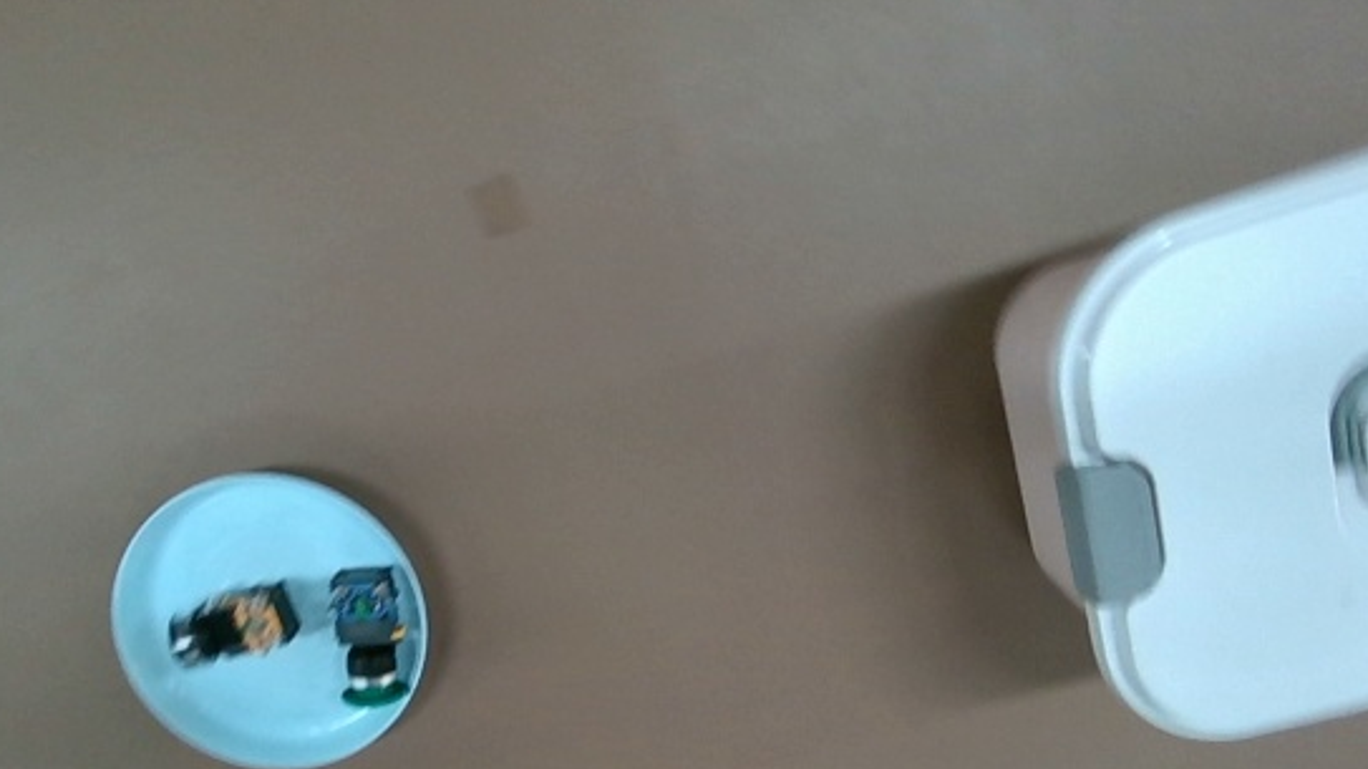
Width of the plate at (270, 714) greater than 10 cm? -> Yes
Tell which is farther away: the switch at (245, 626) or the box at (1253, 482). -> Of the switch at (245, 626) and the box at (1253, 482), the camera is farther from the switch.
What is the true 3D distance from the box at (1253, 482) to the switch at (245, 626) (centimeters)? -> The real-world distance between the box at (1253, 482) and the switch at (245, 626) is approximately 50.6 cm.
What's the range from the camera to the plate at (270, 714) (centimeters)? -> The camera sees the plate at (270, 714) at a depth of 60.5 cm.
